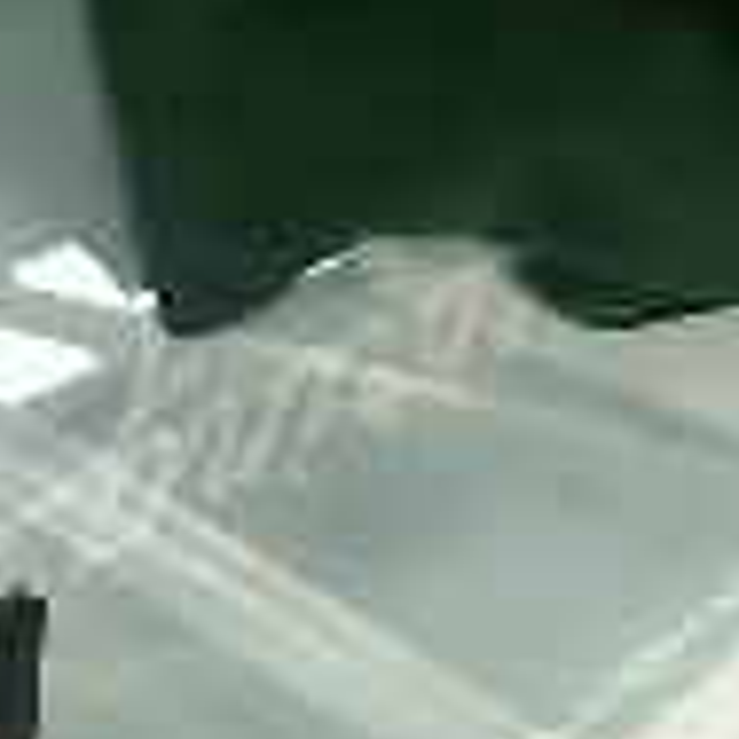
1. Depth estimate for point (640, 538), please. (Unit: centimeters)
35.7 cm
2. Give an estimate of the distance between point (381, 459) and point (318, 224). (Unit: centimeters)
6.2 cm
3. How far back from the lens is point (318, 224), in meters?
0.232 m
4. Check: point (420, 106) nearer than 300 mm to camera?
yes
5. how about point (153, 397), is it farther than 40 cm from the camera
no
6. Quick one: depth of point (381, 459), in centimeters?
28.4 cm
